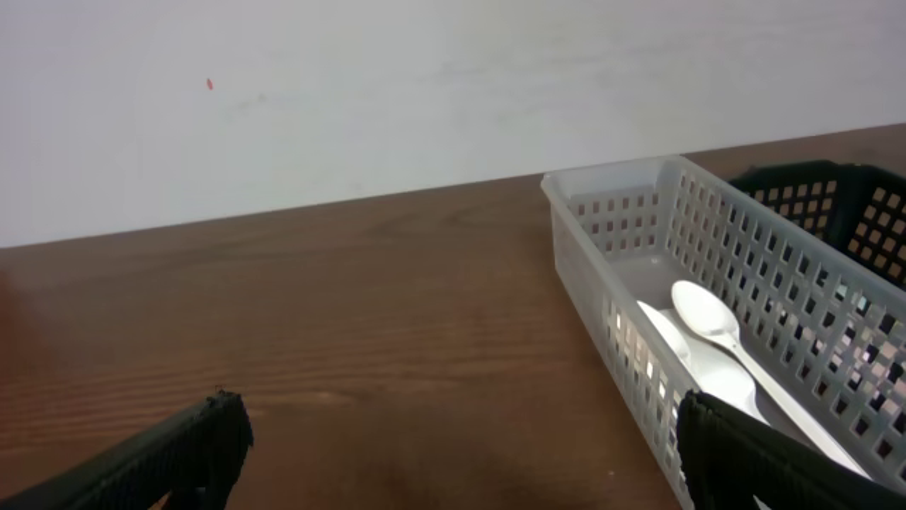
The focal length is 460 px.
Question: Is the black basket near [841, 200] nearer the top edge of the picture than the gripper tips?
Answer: yes

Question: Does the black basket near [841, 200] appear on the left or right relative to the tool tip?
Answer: right

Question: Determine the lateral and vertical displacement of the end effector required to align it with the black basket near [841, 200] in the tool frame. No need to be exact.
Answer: 12 in right, then 2 in down

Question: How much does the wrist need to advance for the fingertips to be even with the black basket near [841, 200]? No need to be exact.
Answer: approx. 11 in

